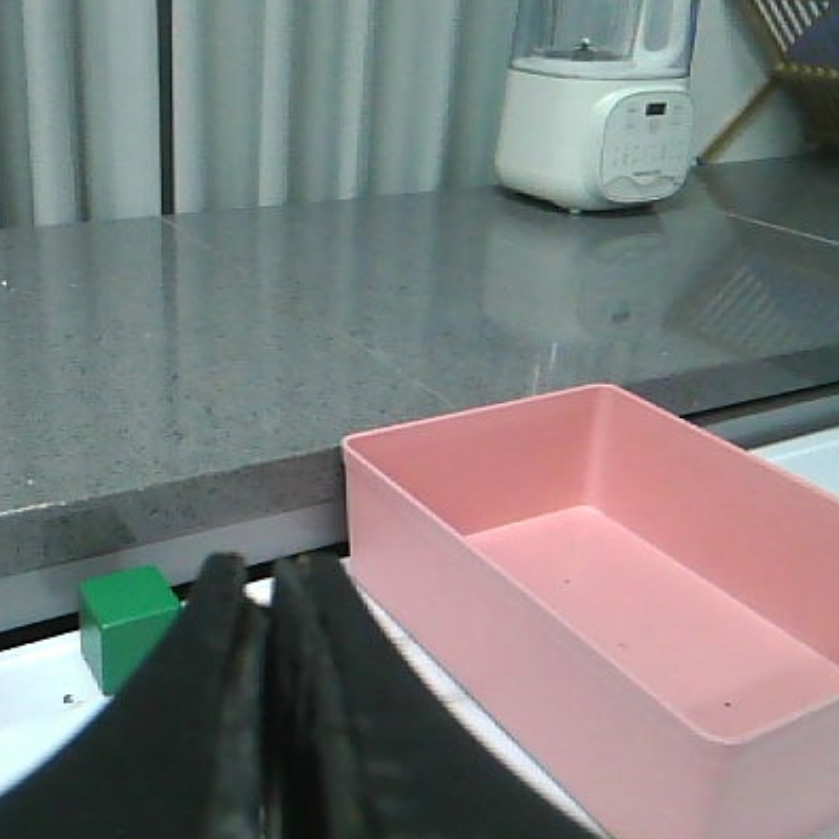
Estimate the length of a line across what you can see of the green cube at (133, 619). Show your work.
True span ~ 6.3 cm
Opposite edges: (81, 646), (174, 599)
Span in the image = sqrt((174 - 81)**2 + (646 - 599)**2) = 104 px
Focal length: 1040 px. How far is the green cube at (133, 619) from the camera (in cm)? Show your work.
Depth = focal length * true span / span in the image = 1040 * 6.3 / 104 = 63.0 cm
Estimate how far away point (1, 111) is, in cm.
115.8
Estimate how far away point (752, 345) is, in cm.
88.8
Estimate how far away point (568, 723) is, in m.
0.514
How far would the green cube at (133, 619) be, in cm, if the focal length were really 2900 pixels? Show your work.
Depth = focal length * true span / span in the image = 2900 * 6.3 / 104 = 175.7 cm
